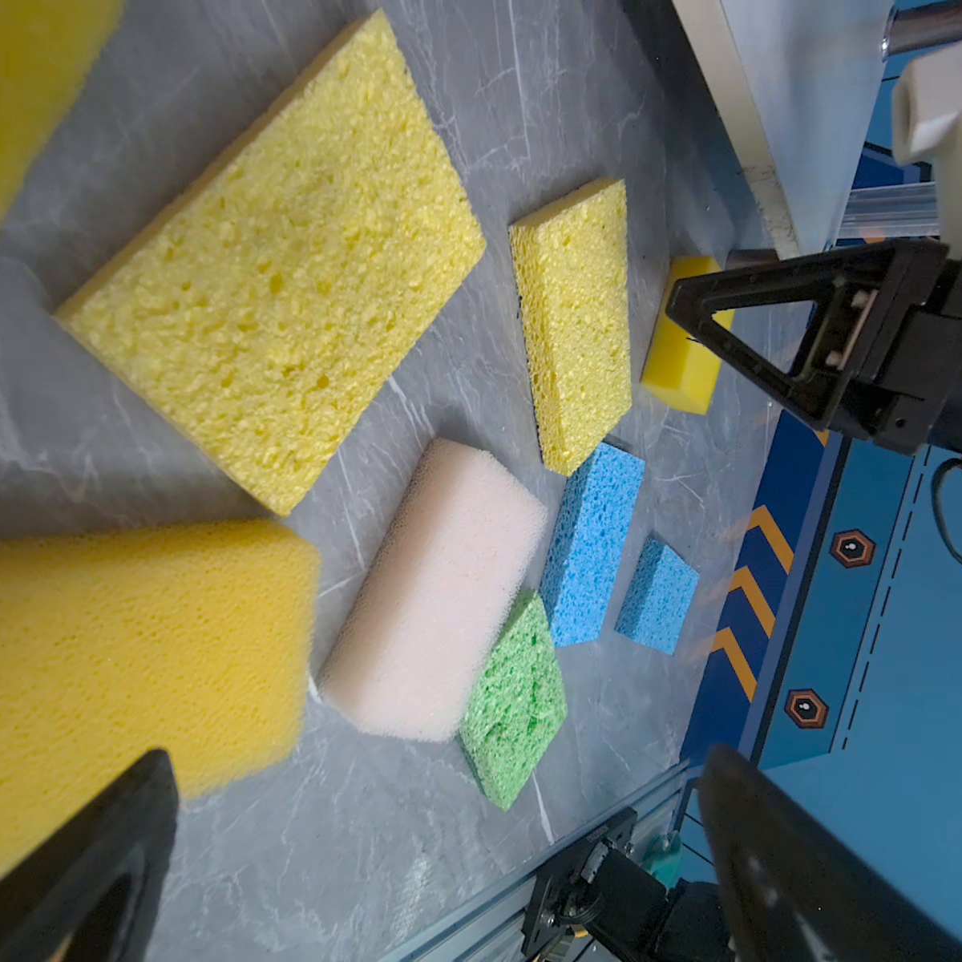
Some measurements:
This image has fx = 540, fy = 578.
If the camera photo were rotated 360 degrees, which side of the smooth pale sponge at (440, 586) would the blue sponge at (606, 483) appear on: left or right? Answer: right
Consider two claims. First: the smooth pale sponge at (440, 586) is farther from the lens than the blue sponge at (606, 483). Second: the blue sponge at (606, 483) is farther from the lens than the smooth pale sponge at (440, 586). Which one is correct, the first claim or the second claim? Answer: the second claim
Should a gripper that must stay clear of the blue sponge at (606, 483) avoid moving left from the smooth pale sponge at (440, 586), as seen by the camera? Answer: no
